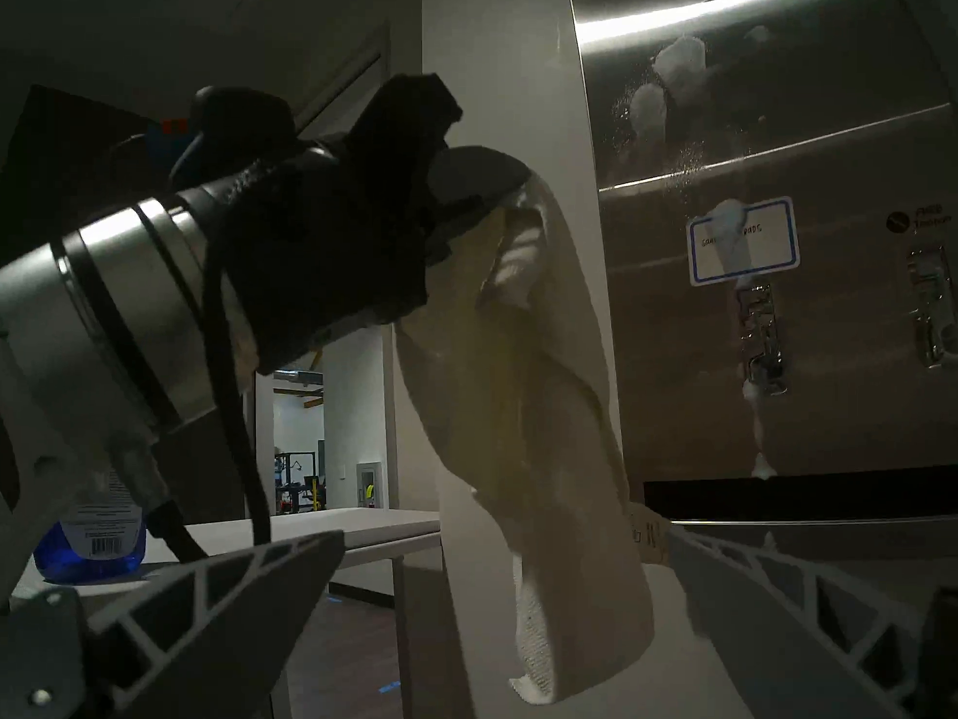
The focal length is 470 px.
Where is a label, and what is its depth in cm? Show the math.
Pixel: (744, 242)
Endpoints: (687, 246), (796, 232)
Span in pixels = √((796 - 687)² + (246 - 232)²) = 110 px
Physical span ≈ 8.5 cm
Distance = focal length × physical span / span in pixels = 470 × 8.5 / 110 = 36.3 cm
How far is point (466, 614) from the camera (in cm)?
59.5
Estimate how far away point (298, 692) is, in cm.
219.6
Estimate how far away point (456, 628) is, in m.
0.605
